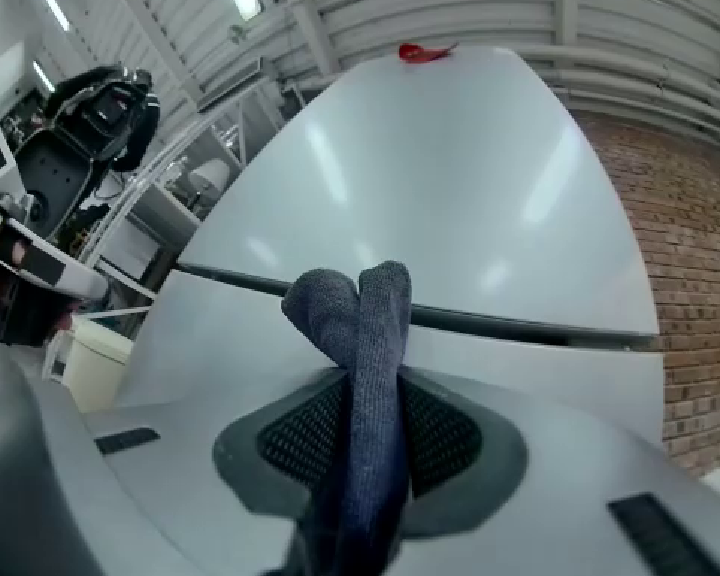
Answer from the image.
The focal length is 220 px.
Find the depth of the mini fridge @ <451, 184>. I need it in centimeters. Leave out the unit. 17.6
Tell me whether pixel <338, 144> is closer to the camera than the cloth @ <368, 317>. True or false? false
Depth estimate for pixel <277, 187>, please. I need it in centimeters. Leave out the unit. 26.7
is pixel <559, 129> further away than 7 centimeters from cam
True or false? true
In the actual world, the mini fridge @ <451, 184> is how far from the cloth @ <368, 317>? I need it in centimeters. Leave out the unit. 14.7
